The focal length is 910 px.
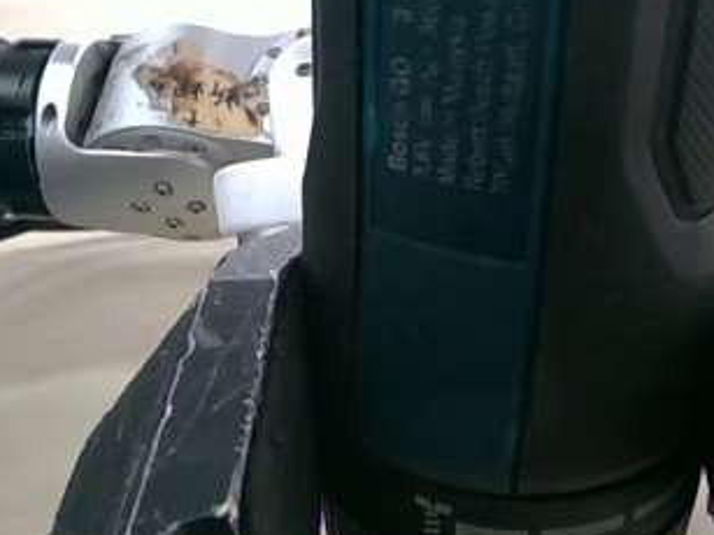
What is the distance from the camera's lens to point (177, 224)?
0.909 feet

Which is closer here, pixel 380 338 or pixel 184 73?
pixel 380 338

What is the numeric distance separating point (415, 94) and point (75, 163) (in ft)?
0.731

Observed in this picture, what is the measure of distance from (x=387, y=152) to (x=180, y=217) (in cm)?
21.6

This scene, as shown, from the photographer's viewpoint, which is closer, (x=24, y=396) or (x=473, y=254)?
(x=473, y=254)

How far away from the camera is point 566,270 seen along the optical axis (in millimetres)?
65

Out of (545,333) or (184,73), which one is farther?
(184,73)

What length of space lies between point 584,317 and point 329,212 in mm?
22

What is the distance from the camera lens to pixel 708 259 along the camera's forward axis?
0.229 feet

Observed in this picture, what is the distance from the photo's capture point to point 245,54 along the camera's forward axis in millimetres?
272

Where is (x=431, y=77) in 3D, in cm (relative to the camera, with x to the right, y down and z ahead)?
(0.5, -1.3, 6.3)

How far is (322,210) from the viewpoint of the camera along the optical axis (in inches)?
2.92

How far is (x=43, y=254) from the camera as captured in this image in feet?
1.221

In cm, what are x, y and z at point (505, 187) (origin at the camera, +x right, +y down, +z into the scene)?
(1.0, -0.6, 6.3)

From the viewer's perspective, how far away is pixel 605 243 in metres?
0.064

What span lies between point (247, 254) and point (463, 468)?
0.027m

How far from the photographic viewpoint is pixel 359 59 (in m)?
0.066

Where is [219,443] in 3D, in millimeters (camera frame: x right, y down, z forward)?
(-9, 12, 64)

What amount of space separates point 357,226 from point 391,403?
0.016m

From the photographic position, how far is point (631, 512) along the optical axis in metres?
0.080
